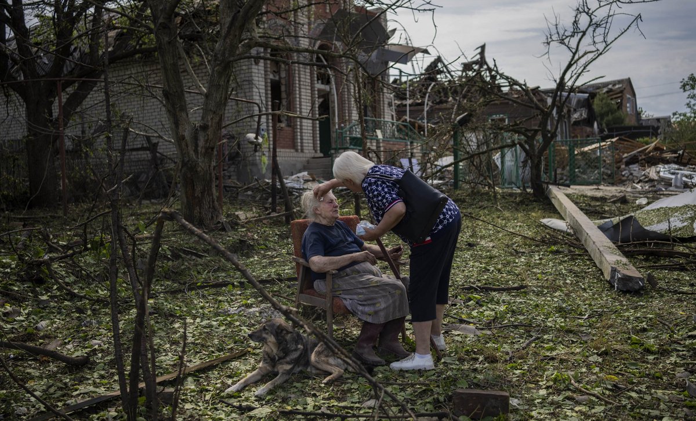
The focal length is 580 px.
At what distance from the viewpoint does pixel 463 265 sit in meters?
8.11

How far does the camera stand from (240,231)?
9.75m

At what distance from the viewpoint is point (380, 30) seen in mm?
20422

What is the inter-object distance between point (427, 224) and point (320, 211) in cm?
102

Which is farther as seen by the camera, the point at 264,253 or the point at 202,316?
the point at 264,253

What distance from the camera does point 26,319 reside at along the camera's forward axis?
5.48 meters

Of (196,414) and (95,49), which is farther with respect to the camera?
(95,49)

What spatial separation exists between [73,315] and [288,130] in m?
14.6

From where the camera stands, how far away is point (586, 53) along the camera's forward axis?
40.8ft

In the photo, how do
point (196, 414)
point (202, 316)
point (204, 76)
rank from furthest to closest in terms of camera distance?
1. point (204, 76)
2. point (202, 316)
3. point (196, 414)

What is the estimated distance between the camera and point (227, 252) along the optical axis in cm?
237

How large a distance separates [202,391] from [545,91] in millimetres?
28596

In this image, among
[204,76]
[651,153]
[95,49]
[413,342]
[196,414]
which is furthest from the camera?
[651,153]

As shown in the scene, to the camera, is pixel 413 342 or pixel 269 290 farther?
pixel 269 290

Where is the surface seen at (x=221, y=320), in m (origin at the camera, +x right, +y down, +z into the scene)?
(-1.23, 1.07, 5.59)

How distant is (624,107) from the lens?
171ft

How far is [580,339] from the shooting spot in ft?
15.8

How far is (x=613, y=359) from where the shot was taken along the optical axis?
4281 millimetres

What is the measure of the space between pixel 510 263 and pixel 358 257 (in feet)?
14.3

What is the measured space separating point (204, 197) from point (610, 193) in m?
11.8

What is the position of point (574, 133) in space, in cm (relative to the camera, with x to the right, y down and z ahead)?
(1480, -500, 3775)

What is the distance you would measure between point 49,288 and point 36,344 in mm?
1682

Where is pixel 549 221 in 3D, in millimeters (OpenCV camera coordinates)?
(3824, 209, 10961)
